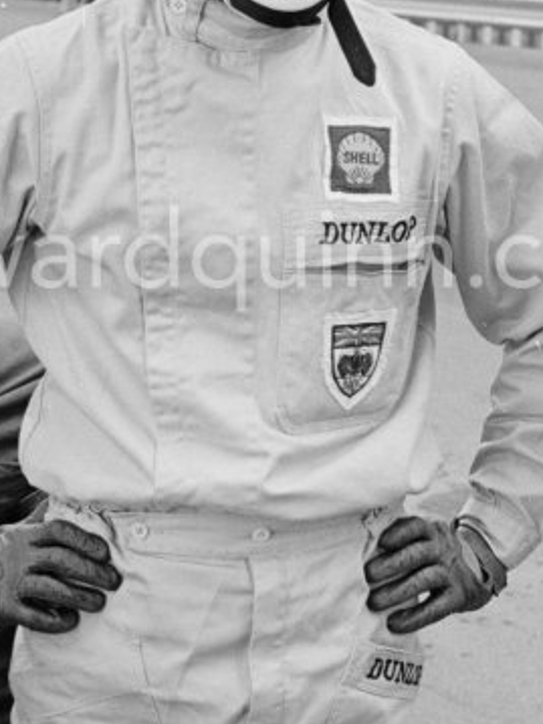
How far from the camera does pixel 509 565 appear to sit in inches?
90.2

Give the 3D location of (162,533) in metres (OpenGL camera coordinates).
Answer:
(-0.12, -0.19, -2.10)

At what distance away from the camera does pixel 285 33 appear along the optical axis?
2128 millimetres

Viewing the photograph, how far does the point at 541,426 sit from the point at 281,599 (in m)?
0.40

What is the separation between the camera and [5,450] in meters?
3.16

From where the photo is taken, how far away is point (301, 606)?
2.11m

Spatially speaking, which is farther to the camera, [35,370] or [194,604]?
[35,370]

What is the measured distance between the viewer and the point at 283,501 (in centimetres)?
208

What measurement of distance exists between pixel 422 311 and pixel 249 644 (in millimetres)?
472

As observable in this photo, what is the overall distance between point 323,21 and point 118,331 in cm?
43

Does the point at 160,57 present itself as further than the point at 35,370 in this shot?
No

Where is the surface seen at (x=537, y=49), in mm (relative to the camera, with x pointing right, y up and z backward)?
(1883, 2213, -13667)

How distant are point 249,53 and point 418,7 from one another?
461 inches

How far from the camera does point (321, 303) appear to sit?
2.12m

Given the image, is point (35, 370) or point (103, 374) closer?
point (103, 374)

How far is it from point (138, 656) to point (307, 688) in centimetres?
19

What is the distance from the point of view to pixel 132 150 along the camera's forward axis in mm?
2097

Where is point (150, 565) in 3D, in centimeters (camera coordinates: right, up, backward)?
(-13, -22, -210)

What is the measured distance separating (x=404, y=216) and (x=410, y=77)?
6.3 inches

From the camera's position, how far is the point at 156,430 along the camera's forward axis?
2.09m

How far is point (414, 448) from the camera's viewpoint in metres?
2.22
